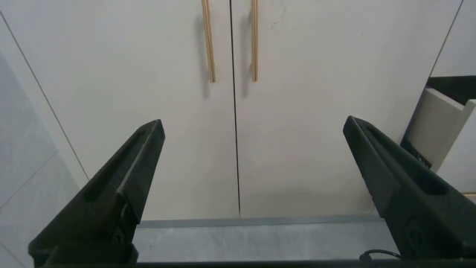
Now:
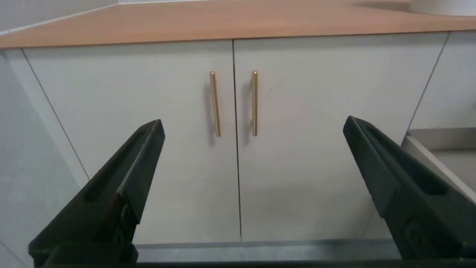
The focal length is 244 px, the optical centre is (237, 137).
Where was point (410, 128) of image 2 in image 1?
[431, 76]
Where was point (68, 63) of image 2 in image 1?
out of view
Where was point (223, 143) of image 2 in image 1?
[218, 93]
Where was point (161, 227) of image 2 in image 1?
[152, 200]
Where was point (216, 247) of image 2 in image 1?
[213, 226]
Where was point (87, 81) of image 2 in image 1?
[60, 13]
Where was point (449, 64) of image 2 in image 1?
out of view
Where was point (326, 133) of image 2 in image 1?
[336, 82]
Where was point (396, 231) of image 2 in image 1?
on the gripper
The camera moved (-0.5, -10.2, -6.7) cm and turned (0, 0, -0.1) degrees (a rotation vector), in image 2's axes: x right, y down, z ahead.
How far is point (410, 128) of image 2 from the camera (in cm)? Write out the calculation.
Match in image 1: (431, 76)
Lens distortion: small
Corrected for the turn = (431, 76) rotated by (0, 0, 0.1) degrees = (431, 76)
Disparity in y = 76 - 128 = -52 px
Pixels from centre = 76 - 137 = -61 px
Depth = (focal length × move down - pixels from centre × move ahead) / disparity = (244 × (-10.2) - (-61) × (-6.7)) / (-52) = (-2488.8 - 408.7) / (-52) = -2897.5 / (-52) = 55.7 cm
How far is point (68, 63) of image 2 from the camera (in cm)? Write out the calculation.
Match in image 1: out of view, so can't triangulate
Depth ≈ 45.6 cm
